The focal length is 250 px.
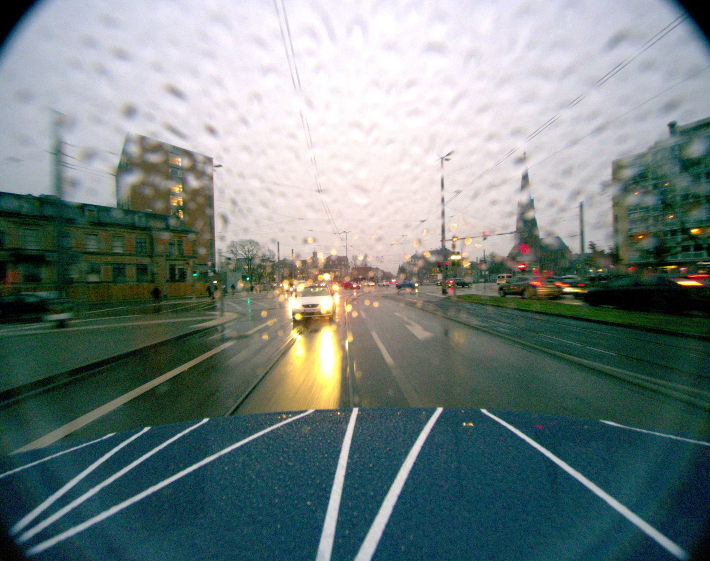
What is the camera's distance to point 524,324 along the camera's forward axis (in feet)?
27.7

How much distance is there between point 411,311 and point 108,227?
4642 centimetres

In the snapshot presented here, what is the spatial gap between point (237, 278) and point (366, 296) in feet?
118

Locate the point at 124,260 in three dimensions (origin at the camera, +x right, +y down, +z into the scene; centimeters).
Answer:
(-3497, -345, 3761)

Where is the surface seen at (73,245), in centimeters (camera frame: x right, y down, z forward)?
(-3850, -521, 3392)

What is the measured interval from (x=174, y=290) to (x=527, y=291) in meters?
43.8

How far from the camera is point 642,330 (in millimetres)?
6594

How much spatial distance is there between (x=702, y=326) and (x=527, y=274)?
47705 millimetres

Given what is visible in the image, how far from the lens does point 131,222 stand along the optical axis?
3879cm

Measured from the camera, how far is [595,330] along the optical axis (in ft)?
24.0

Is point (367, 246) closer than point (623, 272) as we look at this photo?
Yes

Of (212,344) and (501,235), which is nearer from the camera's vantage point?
(212,344)

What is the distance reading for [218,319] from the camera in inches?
507

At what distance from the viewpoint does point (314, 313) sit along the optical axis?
1004 cm

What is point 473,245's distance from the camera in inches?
721

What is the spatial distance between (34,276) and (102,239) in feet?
34.7

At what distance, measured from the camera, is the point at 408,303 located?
1683 cm

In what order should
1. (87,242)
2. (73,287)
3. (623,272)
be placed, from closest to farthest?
(73,287) → (87,242) → (623,272)

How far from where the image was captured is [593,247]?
33.0 meters

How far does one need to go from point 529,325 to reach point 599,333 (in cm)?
171

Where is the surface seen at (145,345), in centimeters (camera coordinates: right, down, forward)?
(-608, 177, 717)

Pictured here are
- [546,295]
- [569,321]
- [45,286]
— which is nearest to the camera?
[569,321]
